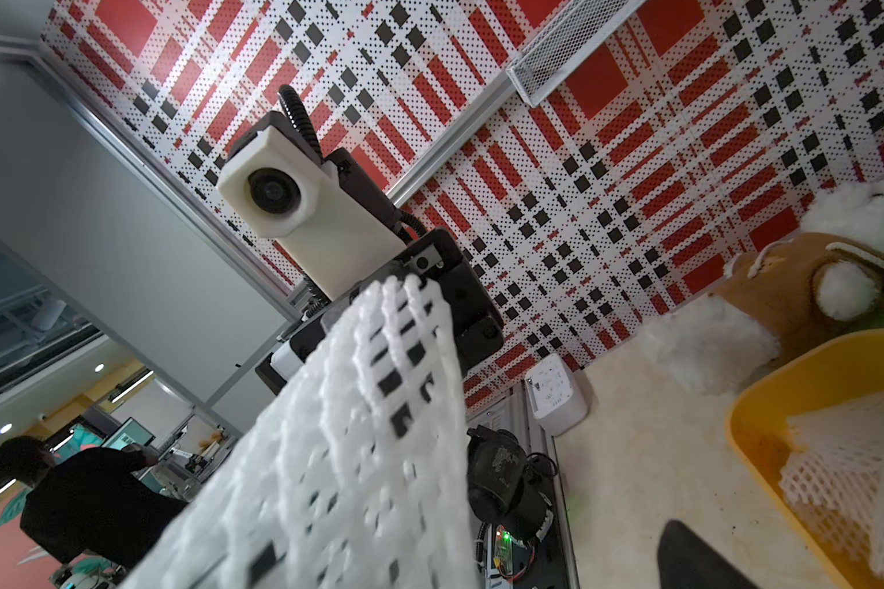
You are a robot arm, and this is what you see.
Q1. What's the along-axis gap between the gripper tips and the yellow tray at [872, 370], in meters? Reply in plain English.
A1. Measured along the approach axis, the fingertips are short of the yellow tray at [872, 370] by 0.236 m.

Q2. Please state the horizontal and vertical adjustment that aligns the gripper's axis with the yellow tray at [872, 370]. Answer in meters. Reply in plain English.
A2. The sideways and vertical offset from the gripper's axis to the yellow tray at [872, 370] is 0.367 m to the right and 0.095 m down.

